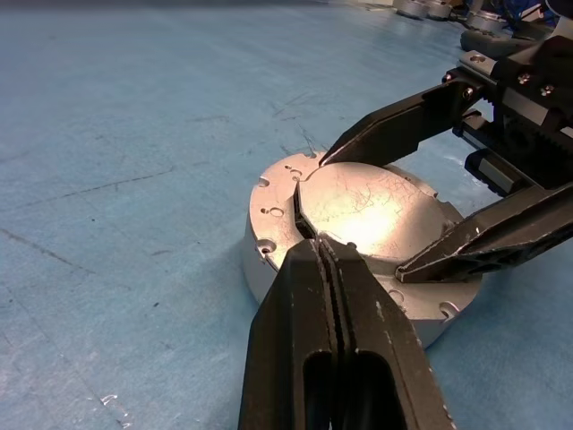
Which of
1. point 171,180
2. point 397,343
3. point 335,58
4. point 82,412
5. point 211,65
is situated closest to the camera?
point 397,343

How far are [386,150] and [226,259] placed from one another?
0.09m

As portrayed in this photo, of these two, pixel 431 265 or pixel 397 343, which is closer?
pixel 397 343

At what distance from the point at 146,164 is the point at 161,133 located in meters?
0.04

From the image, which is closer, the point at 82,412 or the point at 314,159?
the point at 82,412

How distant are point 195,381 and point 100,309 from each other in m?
0.05

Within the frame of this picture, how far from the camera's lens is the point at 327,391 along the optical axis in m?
0.06

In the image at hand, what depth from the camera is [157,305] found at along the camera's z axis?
0.14 metres

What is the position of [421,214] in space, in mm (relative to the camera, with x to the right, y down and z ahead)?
(54, -1, 143)

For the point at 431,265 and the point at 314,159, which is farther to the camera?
the point at 314,159

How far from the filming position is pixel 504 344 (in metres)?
0.16

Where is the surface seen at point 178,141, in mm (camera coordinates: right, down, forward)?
(-73, -51, 236)

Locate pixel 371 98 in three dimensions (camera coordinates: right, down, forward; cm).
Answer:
(8.8, -12.5, 37.0)

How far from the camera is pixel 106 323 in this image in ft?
0.43

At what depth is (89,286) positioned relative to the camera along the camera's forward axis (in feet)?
0.46

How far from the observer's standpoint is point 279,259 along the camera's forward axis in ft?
0.40

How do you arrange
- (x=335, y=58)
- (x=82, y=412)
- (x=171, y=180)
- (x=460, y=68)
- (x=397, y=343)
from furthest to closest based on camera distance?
(x=335, y=58) → (x=171, y=180) → (x=460, y=68) → (x=82, y=412) → (x=397, y=343)

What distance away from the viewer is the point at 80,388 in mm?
112

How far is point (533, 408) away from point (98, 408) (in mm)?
158

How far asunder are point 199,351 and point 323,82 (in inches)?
12.87

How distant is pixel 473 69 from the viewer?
157mm

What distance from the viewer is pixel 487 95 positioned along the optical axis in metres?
0.15

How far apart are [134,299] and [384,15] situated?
87.1cm
